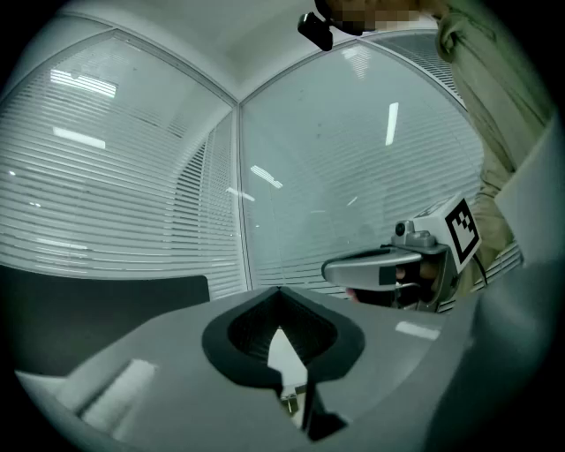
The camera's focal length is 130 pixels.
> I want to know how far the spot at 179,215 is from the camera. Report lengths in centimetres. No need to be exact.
~41 cm
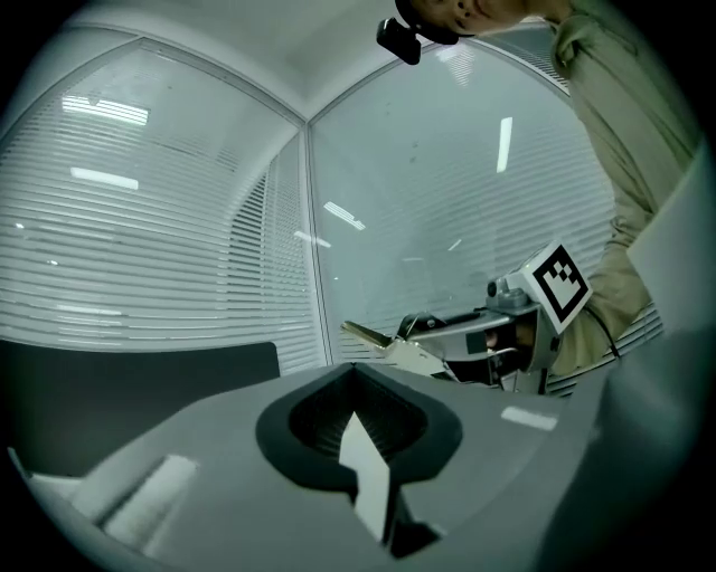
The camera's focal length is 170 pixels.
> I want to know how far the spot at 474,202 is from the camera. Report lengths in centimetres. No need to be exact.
~39 cm
